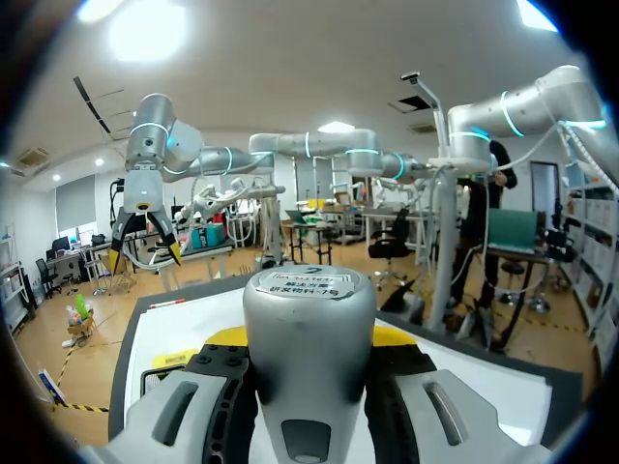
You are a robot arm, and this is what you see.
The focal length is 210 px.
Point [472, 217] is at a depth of 81.1 cm.
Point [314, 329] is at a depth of 5.9 cm.
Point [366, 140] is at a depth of 65.6 cm.
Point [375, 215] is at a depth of 335.2 cm.
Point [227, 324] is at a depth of 46.4 cm.
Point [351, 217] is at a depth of 484.6 cm.
